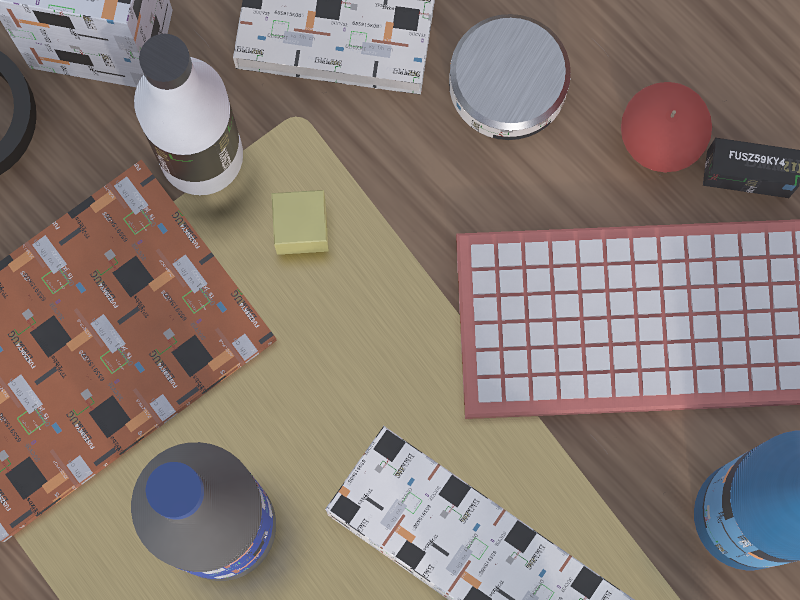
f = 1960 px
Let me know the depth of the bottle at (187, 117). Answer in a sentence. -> The depth at the bottle at (187, 117) is 1.24 metres.
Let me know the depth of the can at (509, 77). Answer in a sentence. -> The depth at the can at (509, 77) is 1.38 metres.
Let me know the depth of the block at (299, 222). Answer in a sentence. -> The depth at the block at (299, 222) is 1.36 metres.
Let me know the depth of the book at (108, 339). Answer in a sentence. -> The depth at the book at (108, 339) is 1.37 metres.
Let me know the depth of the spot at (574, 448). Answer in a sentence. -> The depth at the spot at (574, 448) is 1.37 metres.
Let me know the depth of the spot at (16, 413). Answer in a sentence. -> The depth at the spot at (16, 413) is 1.36 metres.
